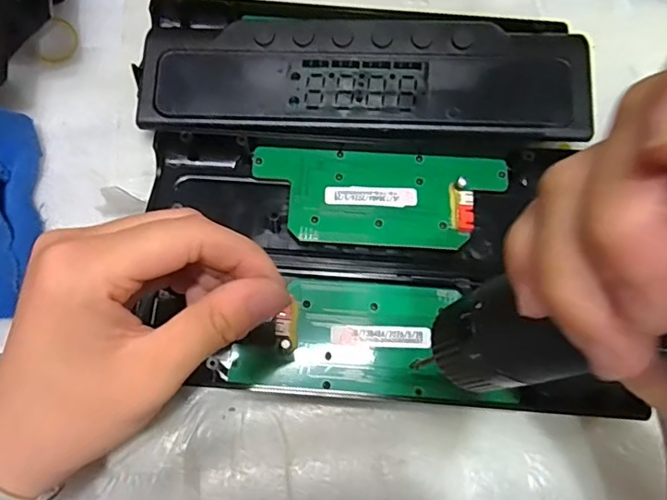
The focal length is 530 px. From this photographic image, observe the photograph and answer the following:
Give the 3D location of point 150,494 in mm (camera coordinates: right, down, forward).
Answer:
(-86, 115, 242)

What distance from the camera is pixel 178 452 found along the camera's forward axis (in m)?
0.249

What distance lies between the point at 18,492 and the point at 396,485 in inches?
6.28

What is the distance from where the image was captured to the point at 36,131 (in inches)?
11.49

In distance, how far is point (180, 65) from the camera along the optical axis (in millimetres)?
292

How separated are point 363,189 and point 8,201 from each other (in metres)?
0.195

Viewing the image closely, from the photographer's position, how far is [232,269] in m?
0.191

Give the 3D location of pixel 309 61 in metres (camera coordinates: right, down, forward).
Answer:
(-0.014, -0.105, 0.294)

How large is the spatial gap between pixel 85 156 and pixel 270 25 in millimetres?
130

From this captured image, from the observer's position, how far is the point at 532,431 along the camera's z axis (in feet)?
0.865

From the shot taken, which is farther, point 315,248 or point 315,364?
point 315,248

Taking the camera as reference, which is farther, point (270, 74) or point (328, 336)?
point (270, 74)

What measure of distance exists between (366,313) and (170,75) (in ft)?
0.557

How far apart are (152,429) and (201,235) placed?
0.123 m

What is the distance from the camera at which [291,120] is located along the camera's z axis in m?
0.288

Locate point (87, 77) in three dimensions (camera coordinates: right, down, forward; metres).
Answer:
(-0.153, -0.106, 0.318)

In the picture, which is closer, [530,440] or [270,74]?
[530,440]

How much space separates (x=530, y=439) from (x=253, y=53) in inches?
9.73

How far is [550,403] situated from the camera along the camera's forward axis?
248 mm

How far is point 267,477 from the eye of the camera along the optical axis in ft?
0.808

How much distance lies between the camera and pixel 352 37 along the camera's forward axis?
0.973ft
